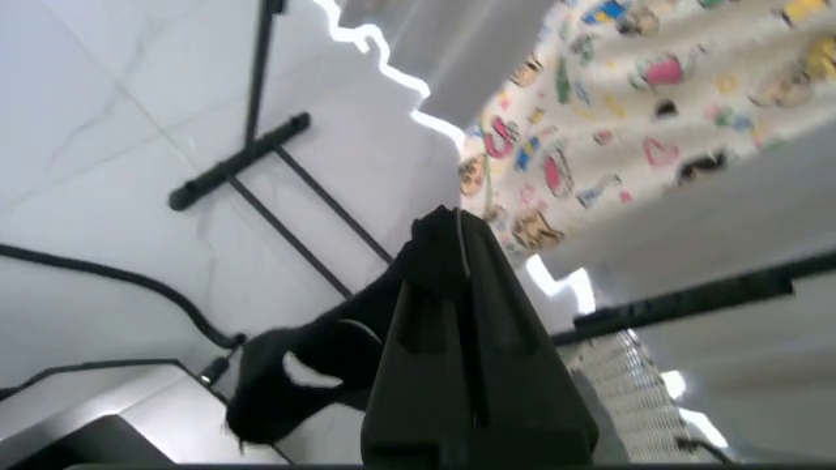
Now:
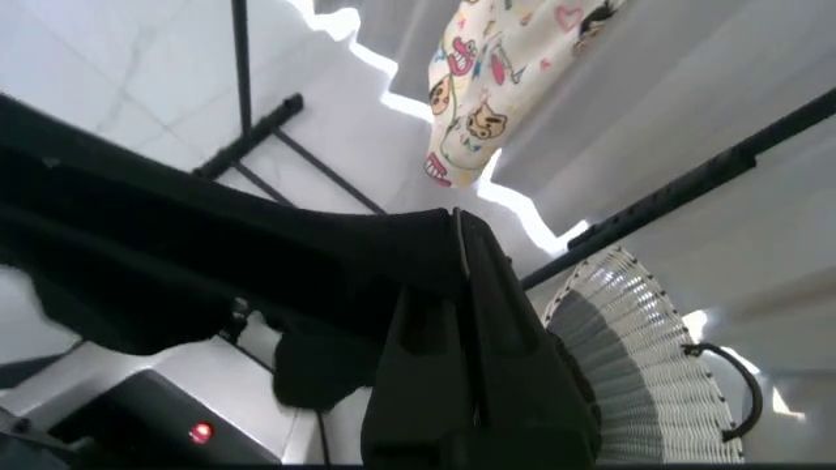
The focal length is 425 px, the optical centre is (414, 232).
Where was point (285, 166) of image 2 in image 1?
[283, 187]
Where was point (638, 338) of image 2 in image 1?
[629, 420]
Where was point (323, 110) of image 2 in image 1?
[332, 131]
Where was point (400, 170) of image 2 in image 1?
[401, 204]
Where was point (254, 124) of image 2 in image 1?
[258, 137]
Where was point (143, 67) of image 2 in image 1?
[145, 62]
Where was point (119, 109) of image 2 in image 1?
[114, 104]
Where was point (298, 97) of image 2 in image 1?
[305, 115]
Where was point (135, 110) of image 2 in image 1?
[131, 108]
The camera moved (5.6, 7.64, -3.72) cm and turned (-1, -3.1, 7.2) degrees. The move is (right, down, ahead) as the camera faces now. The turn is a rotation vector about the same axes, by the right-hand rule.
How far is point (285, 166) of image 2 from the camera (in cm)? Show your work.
In image 1: (283, 187)
Lens distortion: small
Without the rotation = (283, 187) rotated by (1, 3.1, -7.2) degrees = (303, 195)
Disparity in y = 195 - 166 = 29 px
Pixels from centre = 195 - 232 = -37 px
Depth = (focal length × move down - pixels from centre × move ahead) / disparity = (425 × 7.64 - (-37) × (-3.72)) / 29 = (3247 - 137.64) / 29 = 3109.36 / 29 = 107.2 cm
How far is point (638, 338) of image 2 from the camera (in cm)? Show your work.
In image 1: (629, 420)
Lens distortion: small
Without the rotation = (629, 420) rotated by (1, 3.1, -7.2) degrees = (679, 386)
Disparity in y = 386 - 338 = 48 px
Pixels from centre = 386 - 232 = 154 px
Depth = (focal length × move down - pixels from centre × move ahead) / disparity = (425 × 7.64 - 154 × (-3.72)) / 48 = (3247 - (-572.88)) / 48 = 3819.88 / 48 = 79.6 cm
